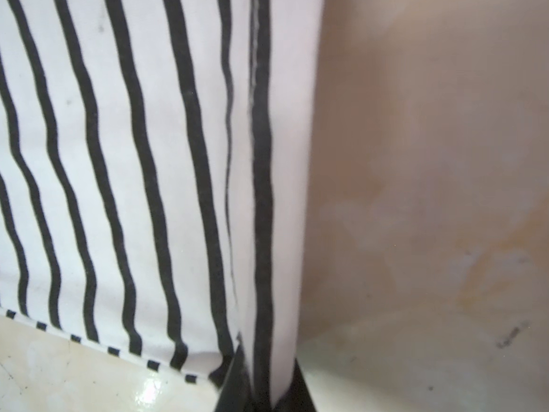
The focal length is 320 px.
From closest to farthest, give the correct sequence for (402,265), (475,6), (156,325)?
(475,6) → (402,265) → (156,325)

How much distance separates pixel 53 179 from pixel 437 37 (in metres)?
0.120

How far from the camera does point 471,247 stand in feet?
0.253

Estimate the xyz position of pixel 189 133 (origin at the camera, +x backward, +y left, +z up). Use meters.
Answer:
(-0.086, 0.024, 0.019)

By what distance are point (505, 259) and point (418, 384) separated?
0.041 meters

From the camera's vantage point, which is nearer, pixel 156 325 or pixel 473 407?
pixel 473 407

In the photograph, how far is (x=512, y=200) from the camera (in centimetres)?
7.1

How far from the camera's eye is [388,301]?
88 mm

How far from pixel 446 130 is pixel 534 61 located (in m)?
0.019

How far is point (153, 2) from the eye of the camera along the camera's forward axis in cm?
7.5

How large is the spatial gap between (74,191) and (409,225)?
10.4cm

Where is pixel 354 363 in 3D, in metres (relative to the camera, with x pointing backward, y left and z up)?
(-0.098, -0.023, -0.042)

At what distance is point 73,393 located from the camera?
15.0 cm

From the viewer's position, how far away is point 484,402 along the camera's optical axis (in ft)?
0.293

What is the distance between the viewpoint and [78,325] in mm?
131

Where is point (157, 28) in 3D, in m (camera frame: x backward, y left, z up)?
(-0.078, 0.031, 0.043)

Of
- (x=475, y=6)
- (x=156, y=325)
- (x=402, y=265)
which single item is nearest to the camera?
(x=475, y=6)

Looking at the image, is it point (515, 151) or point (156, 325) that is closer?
point (515, 151)

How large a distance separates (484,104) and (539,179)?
1.9 cm

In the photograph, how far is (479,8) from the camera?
0.202 feet

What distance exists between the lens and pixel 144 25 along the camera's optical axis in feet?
0.257

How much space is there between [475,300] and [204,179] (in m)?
0.075

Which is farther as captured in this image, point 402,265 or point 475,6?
point 402,265
